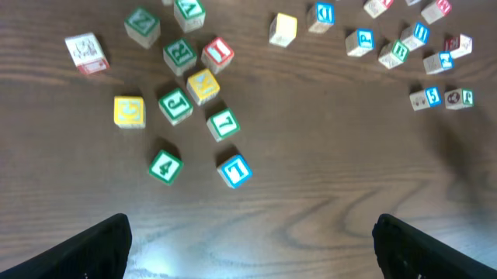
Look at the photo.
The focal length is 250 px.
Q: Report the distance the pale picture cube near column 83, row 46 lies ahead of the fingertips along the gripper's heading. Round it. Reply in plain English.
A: Roughly 22 cm.
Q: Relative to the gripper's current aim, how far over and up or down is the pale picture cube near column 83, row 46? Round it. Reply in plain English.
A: 18 cm left and 4 cm up to line up with the pale picture cube near column 83, row 46.
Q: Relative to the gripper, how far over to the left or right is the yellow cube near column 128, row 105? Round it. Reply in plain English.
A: Just about 14 cm left.
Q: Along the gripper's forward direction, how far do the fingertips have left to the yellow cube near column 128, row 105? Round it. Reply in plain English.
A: About 20 cm along the axis.
